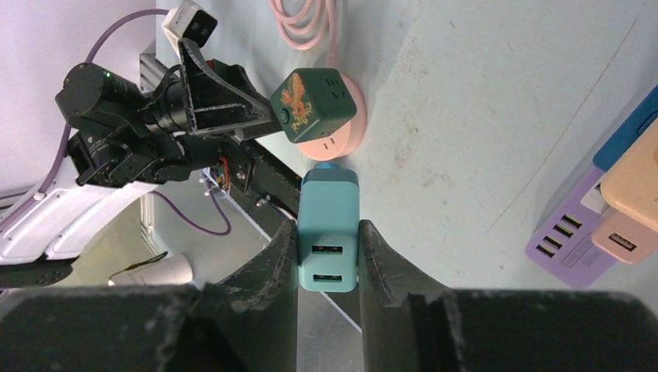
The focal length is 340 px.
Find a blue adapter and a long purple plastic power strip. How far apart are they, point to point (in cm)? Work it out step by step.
Blue adapter: pixel (327, 216), depth ~ 13.8 cm
Long purple plastic power strip: pixel (579, 263), depth ~ 24.7 cm
Difference in the image plane ~ 19.2 cm
Depth difference = 24.7 - 13.8 = 10.9 cm
Distance = sqrt(difference in the image plane**2 + depth difference**2) = sqrt(19.2**2 + 10.9**2) = 22.1 cm
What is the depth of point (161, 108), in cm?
38.9
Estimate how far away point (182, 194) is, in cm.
74.7
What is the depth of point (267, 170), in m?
0.515
